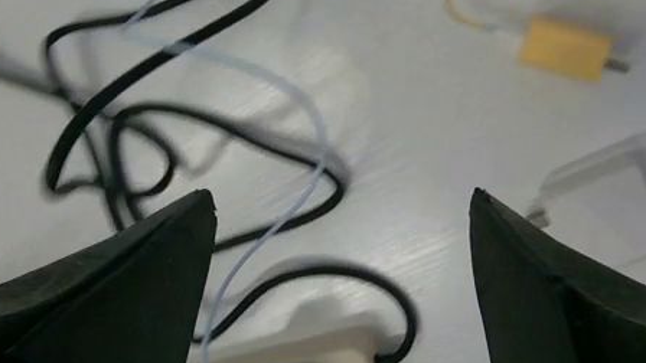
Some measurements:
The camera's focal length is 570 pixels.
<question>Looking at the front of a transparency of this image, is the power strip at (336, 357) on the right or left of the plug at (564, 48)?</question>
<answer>Left</answer>
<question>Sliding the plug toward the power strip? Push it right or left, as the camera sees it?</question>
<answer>Left</answer>
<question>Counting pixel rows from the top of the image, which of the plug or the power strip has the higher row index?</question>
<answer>The power strip</answer>
